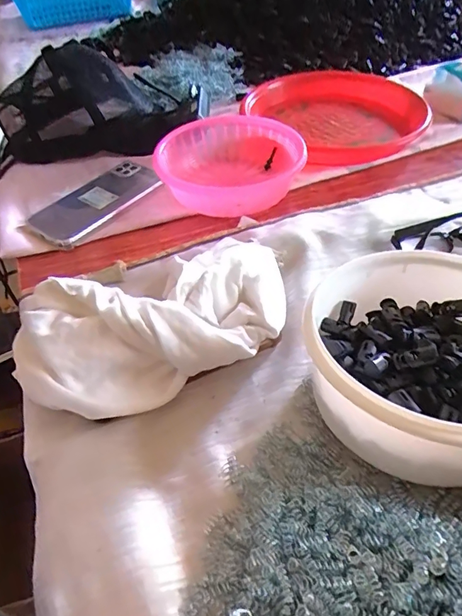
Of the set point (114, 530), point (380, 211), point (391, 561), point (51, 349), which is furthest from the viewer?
point (380, 211)

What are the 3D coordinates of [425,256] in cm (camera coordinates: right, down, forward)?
(14.7, -3.9, 33.4)

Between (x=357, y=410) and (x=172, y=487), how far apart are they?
0.435 feet

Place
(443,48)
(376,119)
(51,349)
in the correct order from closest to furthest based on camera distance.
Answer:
(51,349), (376,119), (443,48)

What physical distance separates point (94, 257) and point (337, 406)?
1.085ft

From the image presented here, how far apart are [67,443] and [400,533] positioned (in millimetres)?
224

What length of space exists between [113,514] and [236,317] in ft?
0.523

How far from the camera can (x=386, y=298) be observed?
35.7 centimetres

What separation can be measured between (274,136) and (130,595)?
0.508 meters

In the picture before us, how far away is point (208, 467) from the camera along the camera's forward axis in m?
0.303

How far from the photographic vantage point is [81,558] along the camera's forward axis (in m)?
0.263

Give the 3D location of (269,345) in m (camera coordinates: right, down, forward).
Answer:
(0.032, 0.031, 0.372)

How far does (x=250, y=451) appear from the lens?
0.308 metres

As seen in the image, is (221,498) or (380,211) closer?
(221,498)

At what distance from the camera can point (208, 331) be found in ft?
1.050

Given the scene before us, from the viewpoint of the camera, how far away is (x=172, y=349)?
32.5cm

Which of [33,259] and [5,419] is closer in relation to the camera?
[33,259]

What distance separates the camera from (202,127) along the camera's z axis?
60.2 centimetres

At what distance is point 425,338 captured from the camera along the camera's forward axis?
11.99 inches

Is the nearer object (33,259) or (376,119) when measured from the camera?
(33,259)

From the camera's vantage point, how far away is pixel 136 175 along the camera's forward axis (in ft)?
2.040

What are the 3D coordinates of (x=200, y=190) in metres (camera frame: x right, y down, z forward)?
(-0.035, -0.133, 0.504)

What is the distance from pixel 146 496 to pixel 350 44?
0.844m
